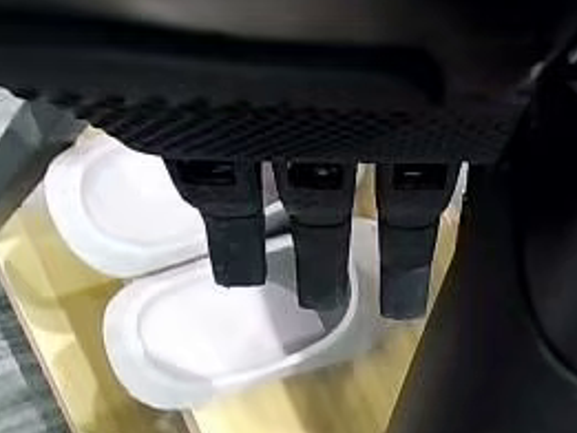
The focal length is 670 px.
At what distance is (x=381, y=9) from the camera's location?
0.175 feet

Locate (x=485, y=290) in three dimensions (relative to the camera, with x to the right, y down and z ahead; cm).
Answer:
(1.9, 0.7, 6.4)

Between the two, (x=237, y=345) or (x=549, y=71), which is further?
(x=237, y=345)

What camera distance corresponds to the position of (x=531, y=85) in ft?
0.198

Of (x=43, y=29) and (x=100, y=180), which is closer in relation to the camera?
(x=43, y=29)

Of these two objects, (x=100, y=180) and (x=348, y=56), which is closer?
(x=348, y=56)

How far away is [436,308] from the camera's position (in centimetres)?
7.5

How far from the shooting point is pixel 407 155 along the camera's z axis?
8.1 cm

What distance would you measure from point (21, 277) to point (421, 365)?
570 mm

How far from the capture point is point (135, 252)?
0.376m

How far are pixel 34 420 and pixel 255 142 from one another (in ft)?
2.068

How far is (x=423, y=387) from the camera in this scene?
0.244 feet

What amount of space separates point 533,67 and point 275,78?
2.3 centimetres

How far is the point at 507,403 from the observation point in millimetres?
62

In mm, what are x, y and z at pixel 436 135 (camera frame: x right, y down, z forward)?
(17, -9, 74)

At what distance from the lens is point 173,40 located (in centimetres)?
6.0

